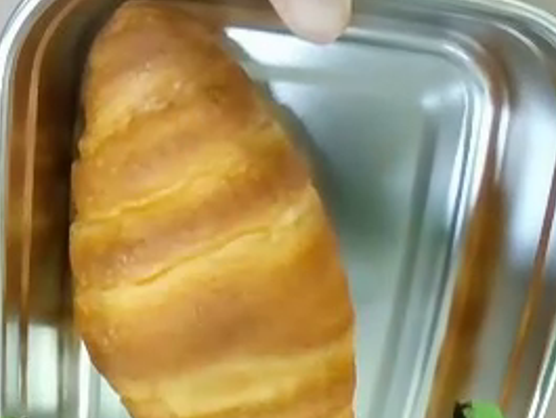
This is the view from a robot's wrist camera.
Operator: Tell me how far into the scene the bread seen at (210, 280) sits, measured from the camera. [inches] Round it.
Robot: 6
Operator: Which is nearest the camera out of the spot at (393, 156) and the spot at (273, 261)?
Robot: spot at (273, 261)
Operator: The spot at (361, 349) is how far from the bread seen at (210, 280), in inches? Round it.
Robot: 3
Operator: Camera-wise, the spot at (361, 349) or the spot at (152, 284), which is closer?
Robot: spot at (152, 284)
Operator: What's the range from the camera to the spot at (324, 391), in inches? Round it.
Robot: 7
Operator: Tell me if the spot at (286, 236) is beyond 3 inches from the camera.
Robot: Yes.
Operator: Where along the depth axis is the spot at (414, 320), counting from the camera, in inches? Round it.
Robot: 9
